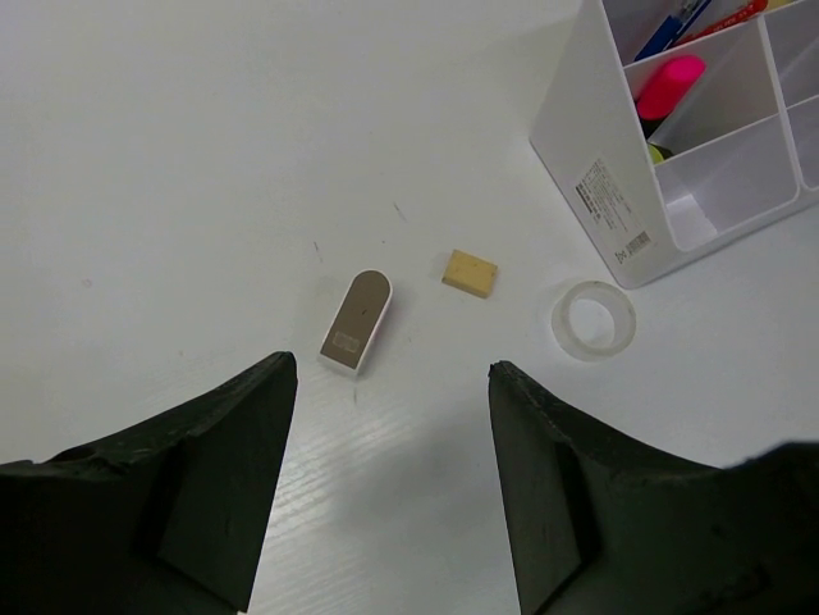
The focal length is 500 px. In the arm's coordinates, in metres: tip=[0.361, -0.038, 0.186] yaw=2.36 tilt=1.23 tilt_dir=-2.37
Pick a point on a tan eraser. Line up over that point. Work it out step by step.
Tan eraser: pixel (470, 274)
Going straight down, the gripper lands at: (387, 434)
Offset right in the picture ≈ 0.052 m
Offset up in the picture ≈ 0.102 m
Picture right, in the arm's axes = (cos(yaw), sin(yaw)) = (cos(2.36), sin(2.36)) = (-0.710, 0.704)
Picture up, in the arm's axes = (-sin(yaw), cos(yaw)) = (-0.704, -0.710)
Move = offset right × picture right + offset up × picture up = 0.052 × (-0.710, 0.704) + 0.102 × (-0.704, -0.710) = (-0.109, -0.036) m
Goal = tip + move = (0.361, -0.038) + (-0.109, -0.036) = (0.252, -0.074) m
Length of the move = √((-0.109)² + (-0.036)²) = 0.115 m
Lined up already (within 0.02 m)? 0.115 ≥ 0.02, so no
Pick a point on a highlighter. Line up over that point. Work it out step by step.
Highlighter: pixel (669, 83)
Going straight down, the gripper lands at: (387, 434)
Offset right in the picture ≈ 0.153 m
Offset up in the picture ≈ 0.182 m
Picture right, in the arm's axes = (cos(yaw), sin(yaw)) = (cos(2.36), sin(2.36)) = (-0.710, 0.704)
Picture up, in the arm's axes = (-sin(yaw), cos(yaw)) = (-0.704, -0.710)
Move = offset right × picture right + offset up × picture up = 0.153 × (-0.710, 0.704) + 0.182 × (-0.704, -0.710) = (-0.237, -0.022) m
Goal = tip + move = (0.361, -0.038) + (-0.237, -0.022) = (0.124, -0.060) m
Length of the move = √((-0.237)² + (-0.022)²) = 0.238 m
Lined up already (within 0.02 m)? 0.238 ≥ 0.02, so no
